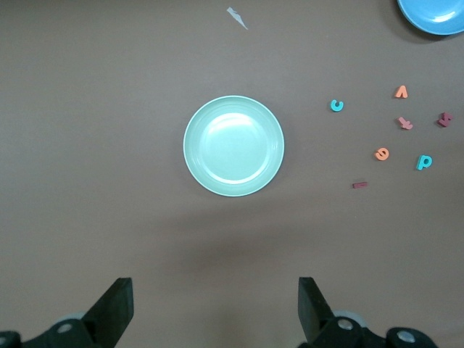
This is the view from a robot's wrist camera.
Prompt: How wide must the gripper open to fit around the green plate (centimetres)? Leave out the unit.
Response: 19.7

